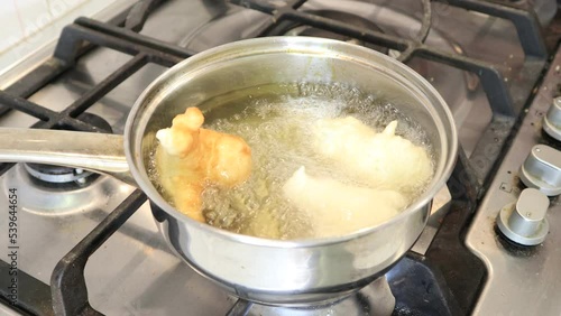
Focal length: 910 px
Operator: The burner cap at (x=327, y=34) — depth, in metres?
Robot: 0.784 metres
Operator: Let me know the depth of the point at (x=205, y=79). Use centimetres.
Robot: 58.2 centimetres
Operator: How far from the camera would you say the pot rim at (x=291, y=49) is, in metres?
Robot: 0.580 metres
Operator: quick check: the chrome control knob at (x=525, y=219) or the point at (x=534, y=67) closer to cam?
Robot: the chrome control knob at (x=525, y=219)
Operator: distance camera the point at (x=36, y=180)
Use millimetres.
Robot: 638 millimetres
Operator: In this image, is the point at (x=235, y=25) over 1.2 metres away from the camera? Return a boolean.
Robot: false
